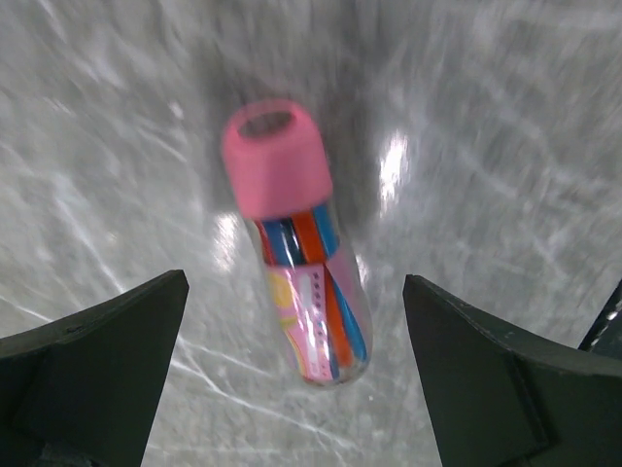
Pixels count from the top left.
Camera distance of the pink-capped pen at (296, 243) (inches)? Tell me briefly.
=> The pink-capped pen at (296, 243) sits 6.4 inches from the camera.
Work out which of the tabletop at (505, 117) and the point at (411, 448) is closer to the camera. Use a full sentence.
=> The tabletop at (505, 117) and the point at (411, 448) differ in depth, and the closer of them is the tabletop at (505, 117).
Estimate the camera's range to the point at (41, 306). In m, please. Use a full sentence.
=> Along the camera's viewing axis, the point at (41, 306) is 0.220 meters out.
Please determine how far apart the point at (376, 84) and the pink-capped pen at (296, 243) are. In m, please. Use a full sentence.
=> Measured in 3D, the distance from the point at (376, 84) to the pink-capped pen at (296, 243) is 0.081 meters.
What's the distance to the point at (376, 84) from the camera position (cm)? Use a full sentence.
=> Looking through the camera, the point at (376, 84) is about 17.2 centimeters away.
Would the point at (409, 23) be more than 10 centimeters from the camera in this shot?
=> Yes
